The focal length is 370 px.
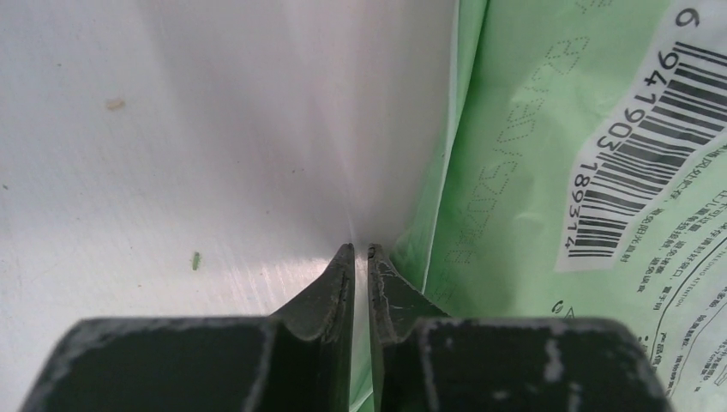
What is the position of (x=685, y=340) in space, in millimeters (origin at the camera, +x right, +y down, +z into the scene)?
(154, 64, 176)

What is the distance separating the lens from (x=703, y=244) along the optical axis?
15.3cm

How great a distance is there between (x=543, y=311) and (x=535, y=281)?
12 millimetres

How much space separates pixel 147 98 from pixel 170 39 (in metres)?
0.02

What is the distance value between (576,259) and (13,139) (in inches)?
8.52

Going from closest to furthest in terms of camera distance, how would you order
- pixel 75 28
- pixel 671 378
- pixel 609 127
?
1. pixel 75 28
2. pixel 609 127
3. pixel 671 378

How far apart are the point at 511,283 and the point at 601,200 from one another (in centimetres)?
4.9

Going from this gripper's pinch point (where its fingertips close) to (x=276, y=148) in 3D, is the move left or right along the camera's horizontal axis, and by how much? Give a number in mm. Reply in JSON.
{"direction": "left", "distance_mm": 30}

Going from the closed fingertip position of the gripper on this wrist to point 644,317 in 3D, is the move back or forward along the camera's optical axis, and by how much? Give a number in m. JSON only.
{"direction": "forward", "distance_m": 0.020}

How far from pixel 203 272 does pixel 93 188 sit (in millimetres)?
50

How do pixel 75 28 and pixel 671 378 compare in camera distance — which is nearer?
pixel 75 28

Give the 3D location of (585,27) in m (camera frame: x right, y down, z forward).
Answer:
(0.075, -0.061, 0.124)

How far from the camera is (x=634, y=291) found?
6.43 inches

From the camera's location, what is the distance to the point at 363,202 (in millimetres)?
143

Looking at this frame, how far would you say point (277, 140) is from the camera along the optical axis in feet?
0.43

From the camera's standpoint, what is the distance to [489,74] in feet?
0.43

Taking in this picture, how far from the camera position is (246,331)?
0.110 ft

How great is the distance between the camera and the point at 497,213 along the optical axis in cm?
15.0

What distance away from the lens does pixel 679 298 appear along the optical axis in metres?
0.17

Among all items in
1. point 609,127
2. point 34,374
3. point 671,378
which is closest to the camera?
point 609,127

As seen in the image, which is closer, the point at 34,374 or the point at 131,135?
the point at 131,135

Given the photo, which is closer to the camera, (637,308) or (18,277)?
(18,277)

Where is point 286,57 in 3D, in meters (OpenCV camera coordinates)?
(-0.026, -0.049, 0.121)

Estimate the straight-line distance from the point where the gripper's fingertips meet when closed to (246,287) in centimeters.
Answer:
5.1

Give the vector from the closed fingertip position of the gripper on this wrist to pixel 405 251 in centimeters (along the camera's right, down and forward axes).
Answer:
(1.8, 0.0, 0.3)

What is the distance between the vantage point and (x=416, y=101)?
13.0 cm

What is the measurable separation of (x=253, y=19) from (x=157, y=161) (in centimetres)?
6.0
